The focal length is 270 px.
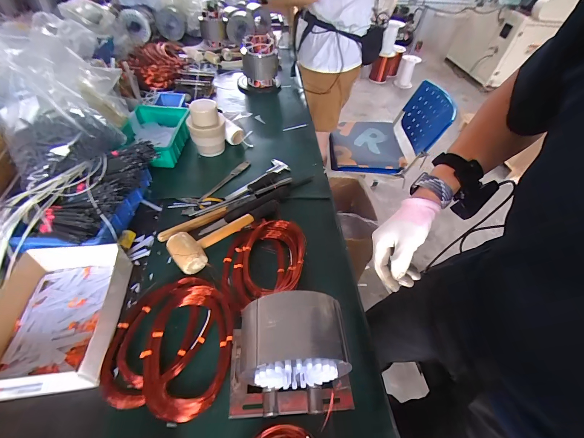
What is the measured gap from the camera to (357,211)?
1.345 metres

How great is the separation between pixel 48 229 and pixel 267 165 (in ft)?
1.896

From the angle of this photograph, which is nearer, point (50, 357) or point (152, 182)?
point (50, 357)

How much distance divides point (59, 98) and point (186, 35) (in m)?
2.082

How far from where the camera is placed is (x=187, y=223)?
2.297 feet

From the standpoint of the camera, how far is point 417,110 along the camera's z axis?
1.689 meters

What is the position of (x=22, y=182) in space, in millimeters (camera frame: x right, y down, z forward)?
(-613, -82, 626)

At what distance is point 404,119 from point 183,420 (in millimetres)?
1870

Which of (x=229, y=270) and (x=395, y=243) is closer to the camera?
(x=395, y=243)

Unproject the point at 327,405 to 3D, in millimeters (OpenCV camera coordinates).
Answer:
(57, 302, 444)

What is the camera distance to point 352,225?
116.8 centimetres

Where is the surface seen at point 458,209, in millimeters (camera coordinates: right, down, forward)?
(271, -16, 448)

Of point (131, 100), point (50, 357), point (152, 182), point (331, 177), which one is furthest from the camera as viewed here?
point (331, 177)

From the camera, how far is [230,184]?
82.8 cm

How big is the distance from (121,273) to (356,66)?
1345mm

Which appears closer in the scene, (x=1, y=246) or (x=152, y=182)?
(x=1, y=246)

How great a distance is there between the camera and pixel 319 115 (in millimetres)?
1466

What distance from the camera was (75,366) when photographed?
18.91 inches

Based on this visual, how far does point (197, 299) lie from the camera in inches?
21.91

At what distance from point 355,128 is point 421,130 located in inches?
15.20

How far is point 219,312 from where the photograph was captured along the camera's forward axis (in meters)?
0.547

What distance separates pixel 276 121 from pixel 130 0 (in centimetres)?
136.9

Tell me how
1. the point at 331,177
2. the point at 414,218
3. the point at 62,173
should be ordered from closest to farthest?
the point at 414,218 → the point at 62,173 → the point at 331,177
